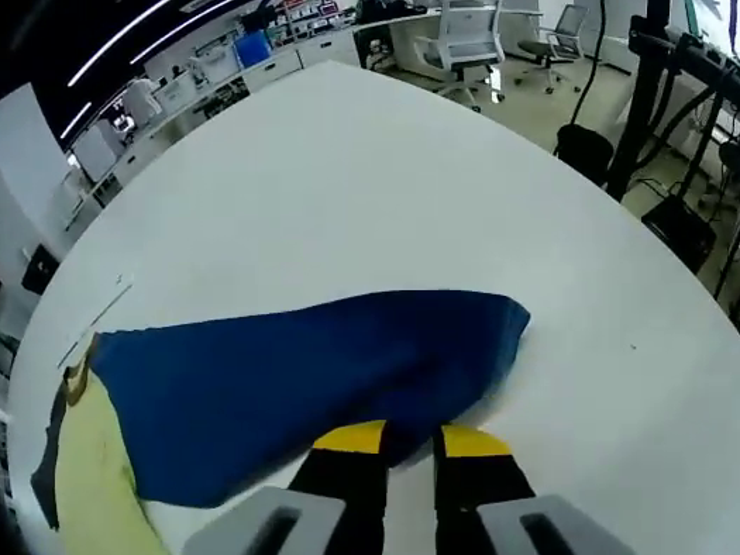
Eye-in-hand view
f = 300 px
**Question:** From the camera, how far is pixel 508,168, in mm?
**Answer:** Roughly 221 mm.

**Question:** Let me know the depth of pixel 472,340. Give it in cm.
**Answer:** Roughly 13.7 cm.

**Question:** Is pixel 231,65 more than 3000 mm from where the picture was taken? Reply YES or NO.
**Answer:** NO.

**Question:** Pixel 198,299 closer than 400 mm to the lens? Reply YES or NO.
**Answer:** YES.

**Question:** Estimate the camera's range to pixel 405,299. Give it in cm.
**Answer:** Roughly 15.8 cm.

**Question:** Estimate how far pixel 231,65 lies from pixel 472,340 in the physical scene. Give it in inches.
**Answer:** Roughly 89.5 in.

